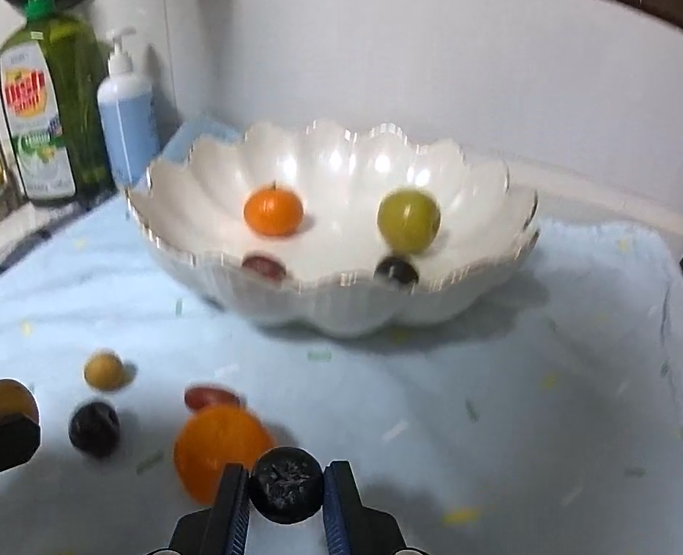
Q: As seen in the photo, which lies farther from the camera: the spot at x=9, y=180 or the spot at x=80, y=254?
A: The spot at x=9, y=180.
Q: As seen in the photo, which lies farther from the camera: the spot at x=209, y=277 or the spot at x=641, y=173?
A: The spot at x=641, y=173.
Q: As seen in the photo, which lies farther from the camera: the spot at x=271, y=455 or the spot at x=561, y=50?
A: The spot at x=561, y=50.
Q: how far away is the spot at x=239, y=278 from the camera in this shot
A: Approx. 8.0 inches.
